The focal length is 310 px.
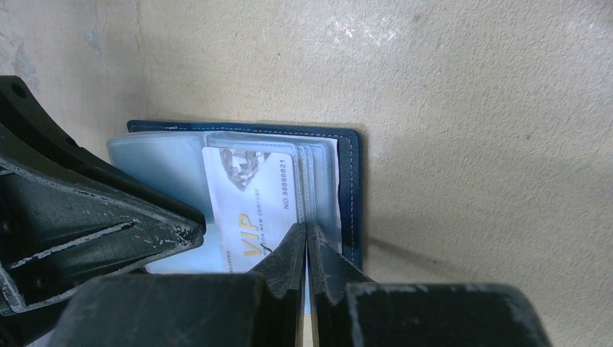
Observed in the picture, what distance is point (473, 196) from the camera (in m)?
0.121

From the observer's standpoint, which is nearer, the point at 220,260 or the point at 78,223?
the point at 78,223

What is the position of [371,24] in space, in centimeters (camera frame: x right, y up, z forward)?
(2.2, 5.9, 11.9)

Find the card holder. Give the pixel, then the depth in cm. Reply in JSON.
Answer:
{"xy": [350, 188], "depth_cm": 14.0}

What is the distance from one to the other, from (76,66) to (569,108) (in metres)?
0.290

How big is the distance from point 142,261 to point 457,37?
0.564 feet

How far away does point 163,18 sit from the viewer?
0.557 feet

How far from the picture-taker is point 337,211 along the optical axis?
14.5 centimetres

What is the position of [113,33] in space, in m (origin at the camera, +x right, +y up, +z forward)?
(-0.124, 0.090, 0.194)

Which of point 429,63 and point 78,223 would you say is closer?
point 429,63

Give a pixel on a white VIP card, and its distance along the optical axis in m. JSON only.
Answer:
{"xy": [249, 195], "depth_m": 0.158}

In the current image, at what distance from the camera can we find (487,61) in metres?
0.105

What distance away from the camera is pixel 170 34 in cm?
17.0

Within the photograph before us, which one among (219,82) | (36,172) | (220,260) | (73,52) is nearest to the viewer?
(36,172)

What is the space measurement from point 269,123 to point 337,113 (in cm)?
3.8

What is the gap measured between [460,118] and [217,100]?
120 millimetres

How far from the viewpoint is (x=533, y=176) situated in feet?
0.357

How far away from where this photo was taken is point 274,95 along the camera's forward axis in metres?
0.150

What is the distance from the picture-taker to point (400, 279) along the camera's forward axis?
14.9cm
